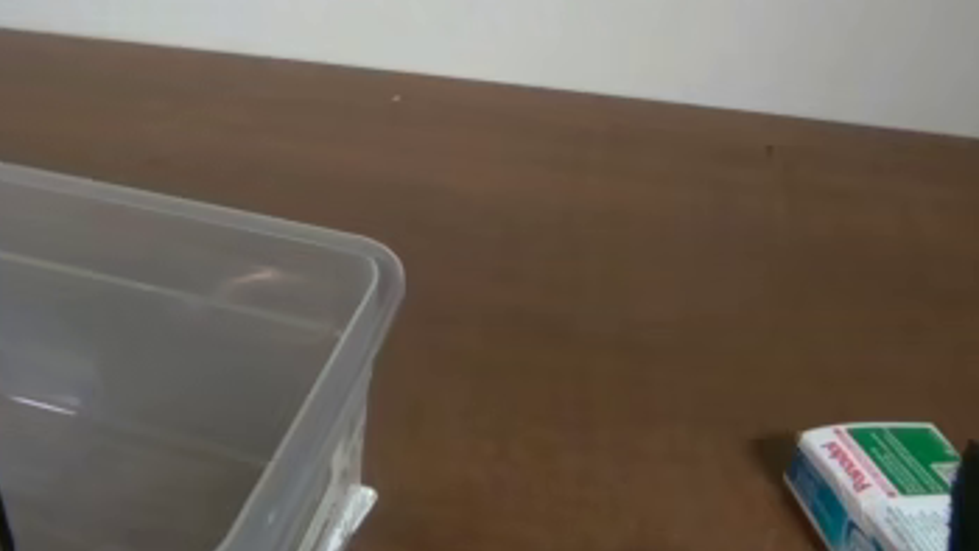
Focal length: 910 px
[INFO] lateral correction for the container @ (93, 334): left
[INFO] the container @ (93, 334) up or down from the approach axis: down
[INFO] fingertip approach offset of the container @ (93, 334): 19 centimetres
